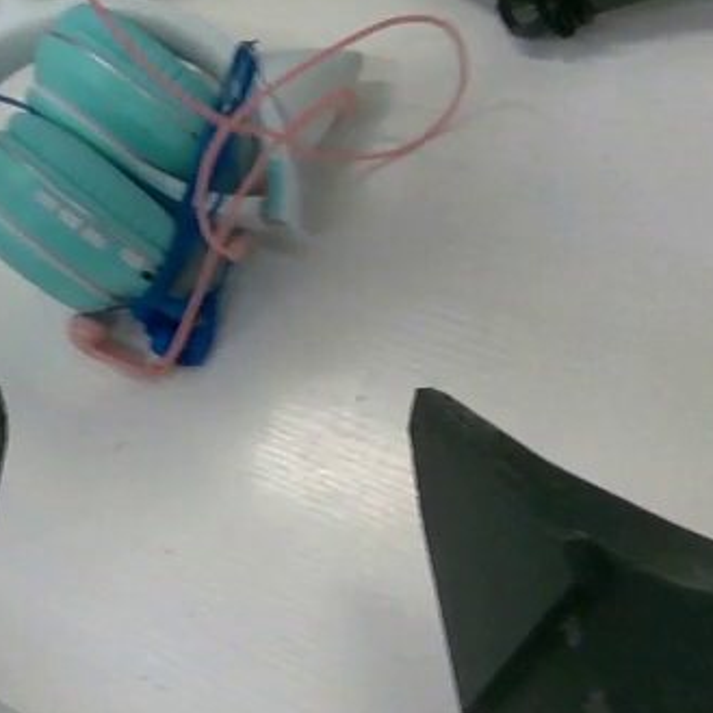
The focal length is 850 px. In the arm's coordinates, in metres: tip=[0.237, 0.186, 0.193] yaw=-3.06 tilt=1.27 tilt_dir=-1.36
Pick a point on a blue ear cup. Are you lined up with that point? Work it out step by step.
Blue ear cup: pixel (70, 219)
Spot straight below the gripper: (405, 521)
Offset right in the image: about -0.097 m
Offset up in the image: about 0.099 m
Image right, in the arm's axes = (cos(yaw), sin(yaw)) = (cos(-3.06), sin(-3.06)) = (-0.997, -0.082)
Image up, in the arm's axes = (-sin(yaw), cos(yaw)) = (0.082, -0.997)
Move = offset right * image right + offset up * image up = -0.097 * (-0.997, -0.082) + 0.099 * (0.082, -0.997) = (0.105, -0.091) m
Target = tip + move = (0.237, 0.186) + (0.105, -0.091) = (0.342, 0.095) m
Distance to move = sqrt(0.105^2 + (-0.091)^2) = 0.139 m
Lined up (within 0.02 m)? 0.139 >= 0.02, so no
